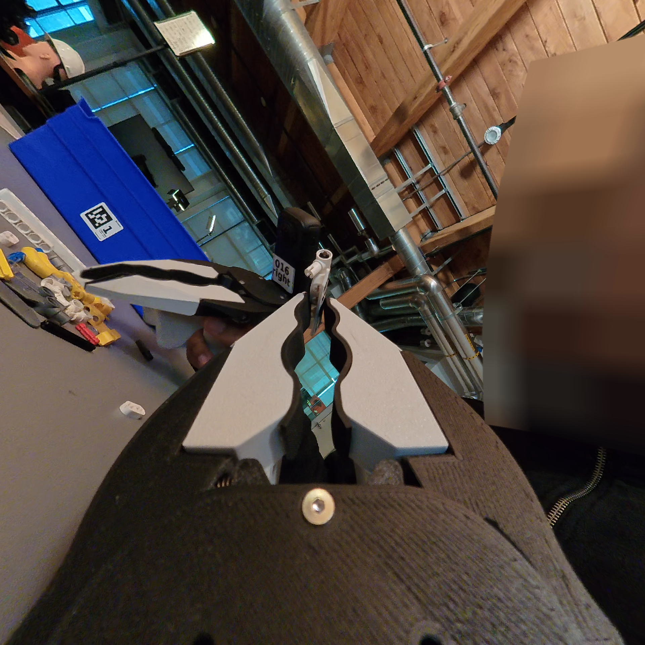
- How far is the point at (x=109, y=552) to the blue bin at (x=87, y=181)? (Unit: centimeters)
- roughly 42.1 centimeters
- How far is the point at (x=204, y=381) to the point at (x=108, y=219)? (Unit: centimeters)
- roughly 35.4 centimeters
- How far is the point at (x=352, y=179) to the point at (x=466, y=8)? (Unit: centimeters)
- roughly 136.1 centimeters
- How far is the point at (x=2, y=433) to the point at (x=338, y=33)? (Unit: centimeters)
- roughly 413.2 centimeters
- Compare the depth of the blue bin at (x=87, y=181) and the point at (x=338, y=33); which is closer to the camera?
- the blue bin at (x=87, y=181)
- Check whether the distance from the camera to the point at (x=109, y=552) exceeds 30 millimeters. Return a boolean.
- true
